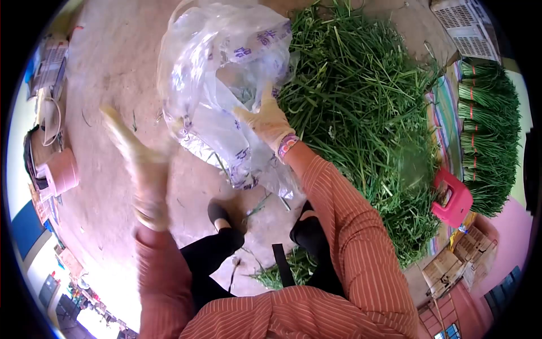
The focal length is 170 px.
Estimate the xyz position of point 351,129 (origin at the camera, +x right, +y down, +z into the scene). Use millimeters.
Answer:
(270, -145, 543)

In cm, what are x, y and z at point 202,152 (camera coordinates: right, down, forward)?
(-24.1, -6.7, 55.4)

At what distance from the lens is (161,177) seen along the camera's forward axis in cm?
18.7

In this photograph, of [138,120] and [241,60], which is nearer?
[241,60]

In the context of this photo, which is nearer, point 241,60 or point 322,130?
point 241,60

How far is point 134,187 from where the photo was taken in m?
0.170

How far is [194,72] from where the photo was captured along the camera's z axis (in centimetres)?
19.5

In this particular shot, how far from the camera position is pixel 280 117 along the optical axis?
320mm

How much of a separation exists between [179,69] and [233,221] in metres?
0.627

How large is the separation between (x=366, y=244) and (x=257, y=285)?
3.174 ft

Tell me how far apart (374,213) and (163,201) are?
32.6 centimetres

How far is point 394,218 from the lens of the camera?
718 mm

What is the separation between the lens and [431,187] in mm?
603

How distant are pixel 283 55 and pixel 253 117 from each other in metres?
0.165

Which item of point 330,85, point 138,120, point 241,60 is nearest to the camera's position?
point 241,60

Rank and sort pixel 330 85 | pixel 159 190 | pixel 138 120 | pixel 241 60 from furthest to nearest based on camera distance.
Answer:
1. pixel 138 120
2. pixel 330 85
3. pixel 241 60
4. pixel 159 190

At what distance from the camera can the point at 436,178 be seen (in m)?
0.592

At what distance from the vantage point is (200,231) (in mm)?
766

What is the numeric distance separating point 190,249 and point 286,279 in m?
0.309

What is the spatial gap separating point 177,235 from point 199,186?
1.186 feet

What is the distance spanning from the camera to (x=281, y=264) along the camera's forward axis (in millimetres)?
370

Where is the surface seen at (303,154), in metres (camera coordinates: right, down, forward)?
(0.052, -0.031, 0.297)
